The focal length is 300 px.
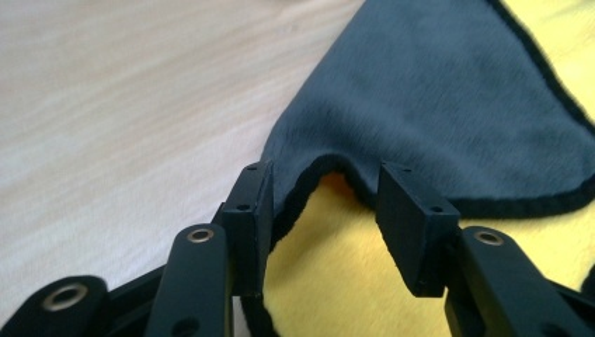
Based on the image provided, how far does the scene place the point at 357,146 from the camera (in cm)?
14.4

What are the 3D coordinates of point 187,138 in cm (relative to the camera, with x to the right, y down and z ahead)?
(-5.5, -1.5, 15.4)

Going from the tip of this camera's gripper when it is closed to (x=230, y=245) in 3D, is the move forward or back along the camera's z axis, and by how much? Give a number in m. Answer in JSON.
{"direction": "back", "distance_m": 0.040}

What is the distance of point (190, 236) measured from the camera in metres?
0.067

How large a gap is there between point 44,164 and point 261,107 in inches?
4.23

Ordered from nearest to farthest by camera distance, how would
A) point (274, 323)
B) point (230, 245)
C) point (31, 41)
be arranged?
point (230, 245) < point (274, 323) < point (31, 41)

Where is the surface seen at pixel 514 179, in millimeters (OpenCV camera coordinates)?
(103, 5, 143)

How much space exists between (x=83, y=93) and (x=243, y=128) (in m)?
0.093

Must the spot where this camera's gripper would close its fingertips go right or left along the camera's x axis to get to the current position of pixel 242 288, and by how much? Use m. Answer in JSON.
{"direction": "left", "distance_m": 0.024}

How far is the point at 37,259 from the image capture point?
11.9 cm

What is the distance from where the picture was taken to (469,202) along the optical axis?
0.431 feet

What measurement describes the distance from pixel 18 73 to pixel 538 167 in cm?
28.4

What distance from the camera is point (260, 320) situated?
11.1 cm

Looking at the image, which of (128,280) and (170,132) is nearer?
(128,280)

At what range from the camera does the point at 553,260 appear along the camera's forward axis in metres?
0.121

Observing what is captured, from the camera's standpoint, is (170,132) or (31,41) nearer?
(170,132)

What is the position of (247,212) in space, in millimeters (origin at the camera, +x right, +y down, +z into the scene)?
(-11, 10, 71)

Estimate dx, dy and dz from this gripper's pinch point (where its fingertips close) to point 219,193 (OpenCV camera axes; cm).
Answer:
(-4.5, 0.5, 2.5)

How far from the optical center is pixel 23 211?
12.9cm

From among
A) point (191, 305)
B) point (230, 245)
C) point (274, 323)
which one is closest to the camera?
point (191, 305)

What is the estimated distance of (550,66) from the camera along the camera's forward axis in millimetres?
190

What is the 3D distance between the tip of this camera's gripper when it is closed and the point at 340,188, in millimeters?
22

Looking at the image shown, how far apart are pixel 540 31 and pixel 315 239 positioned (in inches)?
8.88

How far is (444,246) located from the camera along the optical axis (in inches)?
2.82

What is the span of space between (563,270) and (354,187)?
3.32 inches

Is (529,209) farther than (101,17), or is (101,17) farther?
(101,17)

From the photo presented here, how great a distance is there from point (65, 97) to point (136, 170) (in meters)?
0.069
